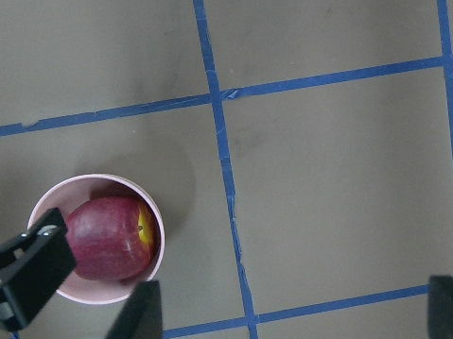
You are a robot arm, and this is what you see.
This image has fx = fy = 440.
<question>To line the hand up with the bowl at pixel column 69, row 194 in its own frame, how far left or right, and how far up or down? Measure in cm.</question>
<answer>Left by 19.1 centimeters, down by 2.8 centimeters.</answer>
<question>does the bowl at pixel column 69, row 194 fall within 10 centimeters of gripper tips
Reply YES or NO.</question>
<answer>NO.</answer>
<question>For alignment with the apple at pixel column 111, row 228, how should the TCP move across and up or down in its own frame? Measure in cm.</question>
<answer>Left by 14.0 centimeters, down by 4.8 centimeters.</answer>
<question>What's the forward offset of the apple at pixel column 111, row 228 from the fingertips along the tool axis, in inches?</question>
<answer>8.2 inches.</answer>
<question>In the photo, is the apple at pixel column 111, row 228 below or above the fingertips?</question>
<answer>Above.</answer>
